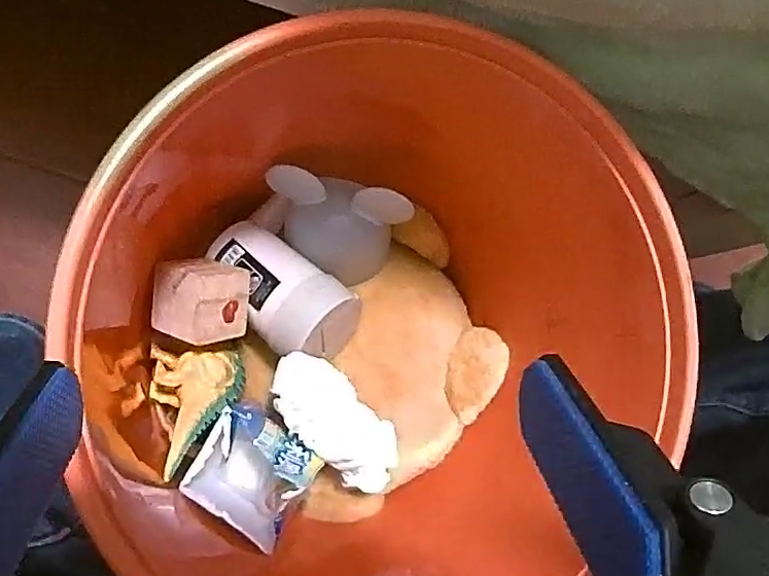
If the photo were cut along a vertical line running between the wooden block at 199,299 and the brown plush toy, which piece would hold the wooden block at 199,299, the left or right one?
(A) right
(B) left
B
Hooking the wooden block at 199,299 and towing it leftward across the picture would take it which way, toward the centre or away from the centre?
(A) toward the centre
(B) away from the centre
B
